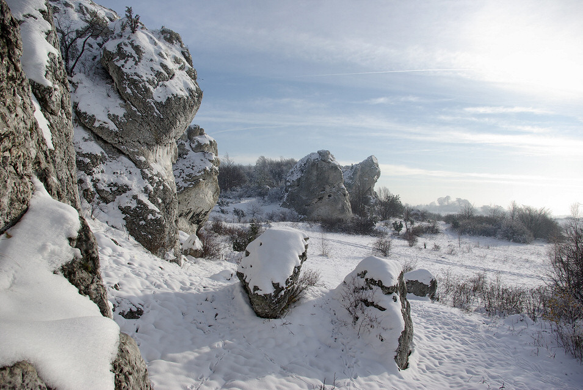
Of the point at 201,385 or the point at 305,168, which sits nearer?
the point at 201,385

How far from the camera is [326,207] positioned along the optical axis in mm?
26969

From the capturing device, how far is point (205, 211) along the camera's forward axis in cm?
1227

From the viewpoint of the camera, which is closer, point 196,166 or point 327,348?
point 327,348

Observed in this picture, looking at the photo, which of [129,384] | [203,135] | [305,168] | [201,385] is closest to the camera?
[129,384]

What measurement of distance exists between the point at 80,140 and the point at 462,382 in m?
9.62

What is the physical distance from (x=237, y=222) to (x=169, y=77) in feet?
47.2

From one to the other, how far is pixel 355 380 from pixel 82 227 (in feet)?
13.8

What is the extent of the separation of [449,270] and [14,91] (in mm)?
15976

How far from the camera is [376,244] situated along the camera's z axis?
17.3 meters

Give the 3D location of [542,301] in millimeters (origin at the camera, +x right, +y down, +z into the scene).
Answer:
(7363, 3117, 8156)

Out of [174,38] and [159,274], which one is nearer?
[159,274]

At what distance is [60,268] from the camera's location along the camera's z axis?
5.85 ft

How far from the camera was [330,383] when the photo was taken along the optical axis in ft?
13.0

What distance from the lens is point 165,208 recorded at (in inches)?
315

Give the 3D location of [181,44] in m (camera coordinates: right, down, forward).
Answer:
(-4.12, -5.62, 10.36)

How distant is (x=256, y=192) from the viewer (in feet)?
115

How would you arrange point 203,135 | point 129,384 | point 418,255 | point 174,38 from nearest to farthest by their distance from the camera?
point 129,384, point 174,38, point 203,135, point 418,255

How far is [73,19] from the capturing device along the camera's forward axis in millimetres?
8250

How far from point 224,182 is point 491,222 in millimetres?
32397

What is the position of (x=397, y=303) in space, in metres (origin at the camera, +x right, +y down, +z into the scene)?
(2.06, 2.10, 5.38)

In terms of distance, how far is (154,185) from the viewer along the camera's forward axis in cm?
788

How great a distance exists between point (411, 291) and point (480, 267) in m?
8.59
